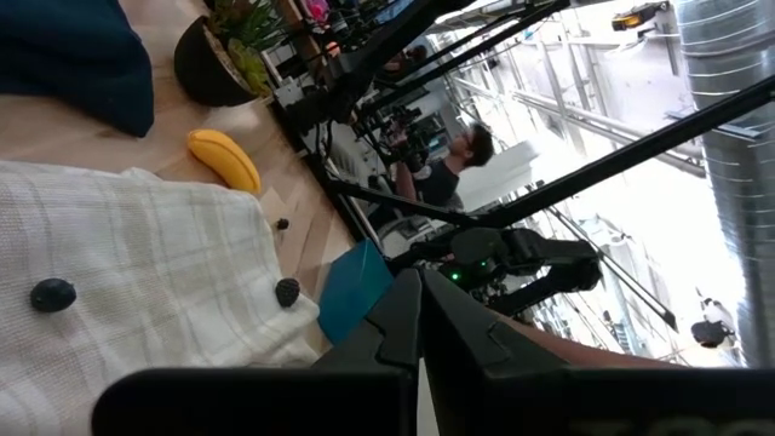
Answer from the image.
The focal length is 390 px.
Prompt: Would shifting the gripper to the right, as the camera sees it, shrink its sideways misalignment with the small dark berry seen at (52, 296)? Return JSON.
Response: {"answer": "no"}

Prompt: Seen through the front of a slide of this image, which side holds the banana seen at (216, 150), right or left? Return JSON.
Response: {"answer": "left"}

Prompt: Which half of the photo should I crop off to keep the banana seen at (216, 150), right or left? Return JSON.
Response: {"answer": "right"}

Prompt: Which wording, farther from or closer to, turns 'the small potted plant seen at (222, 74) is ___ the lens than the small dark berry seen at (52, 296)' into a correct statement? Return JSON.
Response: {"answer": "farther from"}

